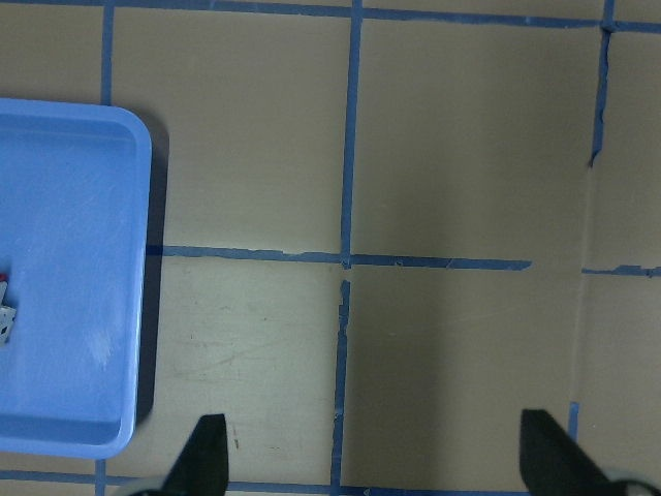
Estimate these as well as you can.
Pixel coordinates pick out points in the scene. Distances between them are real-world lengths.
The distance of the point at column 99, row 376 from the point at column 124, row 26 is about 34 cm.
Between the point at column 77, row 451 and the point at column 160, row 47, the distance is 40 cm.
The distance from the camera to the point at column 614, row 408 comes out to 49 cm.
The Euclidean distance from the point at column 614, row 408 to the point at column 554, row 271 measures 16 cm.
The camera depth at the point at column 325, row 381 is 48 cm.
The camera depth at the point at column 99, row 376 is 48 cm.
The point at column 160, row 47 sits 46 cm from the camera.
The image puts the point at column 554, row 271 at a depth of 48 cm.
